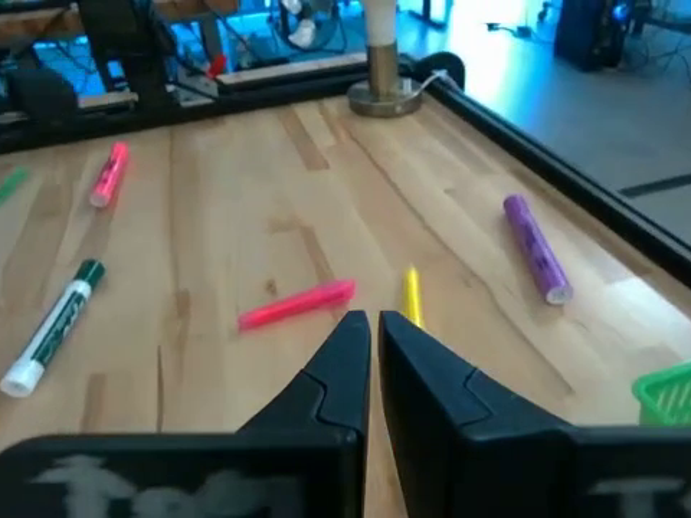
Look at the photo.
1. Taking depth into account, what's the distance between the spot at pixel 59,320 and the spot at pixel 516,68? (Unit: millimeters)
3499
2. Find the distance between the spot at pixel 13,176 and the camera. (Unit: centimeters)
52.3
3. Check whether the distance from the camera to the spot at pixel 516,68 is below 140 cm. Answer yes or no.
no
